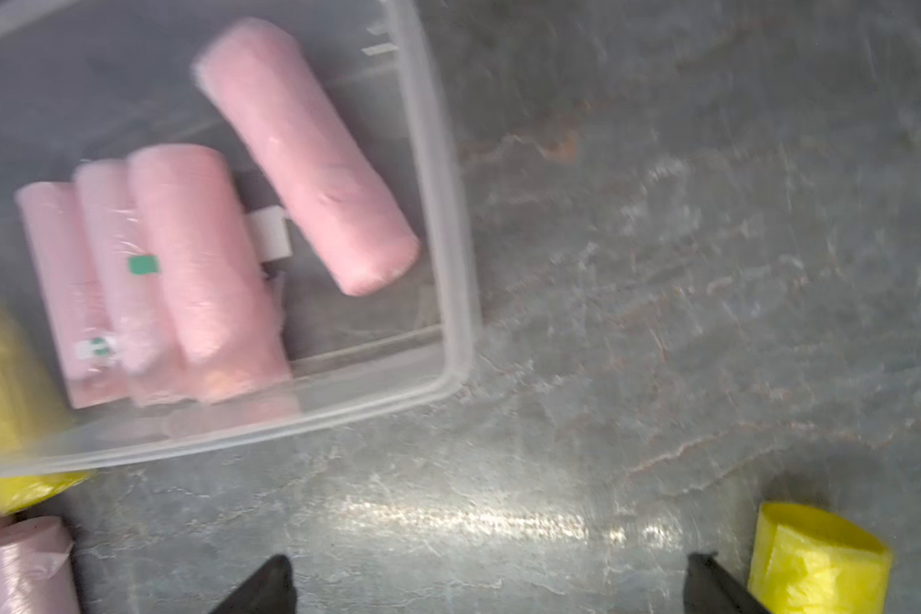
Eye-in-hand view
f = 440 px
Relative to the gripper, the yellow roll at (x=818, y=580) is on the right.
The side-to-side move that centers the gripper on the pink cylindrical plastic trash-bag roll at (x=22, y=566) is 33.0 cm left.
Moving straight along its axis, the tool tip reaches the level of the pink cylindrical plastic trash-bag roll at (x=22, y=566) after 14.5 cm.
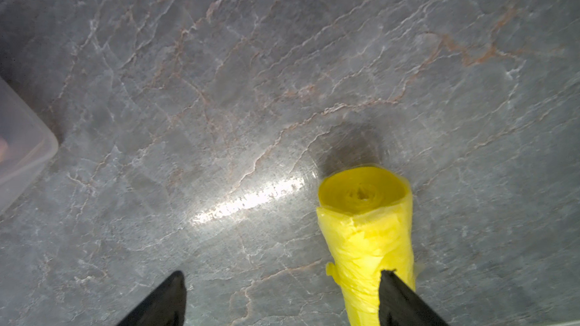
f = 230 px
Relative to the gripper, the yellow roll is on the right.
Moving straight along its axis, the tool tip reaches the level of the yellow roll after 2.6 cm.
